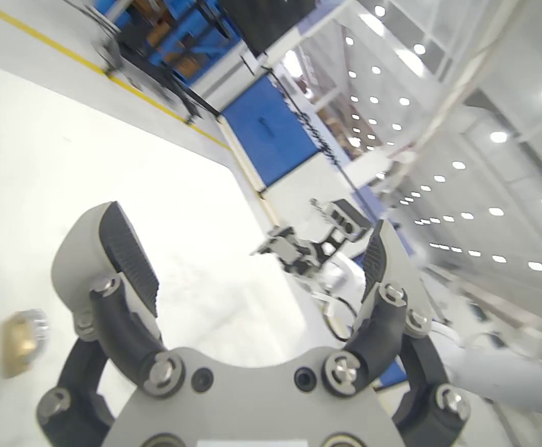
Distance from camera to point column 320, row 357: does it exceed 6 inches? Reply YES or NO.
NO
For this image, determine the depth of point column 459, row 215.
554.5 centimetres, roughly.
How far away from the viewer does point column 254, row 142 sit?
About 367.1 centimetres.
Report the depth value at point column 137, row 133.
Around 48.6 centimetres.
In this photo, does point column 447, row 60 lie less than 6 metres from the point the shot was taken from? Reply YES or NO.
YES
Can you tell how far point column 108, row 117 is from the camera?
Roughly 43.1 centimetres from the viewpoint.
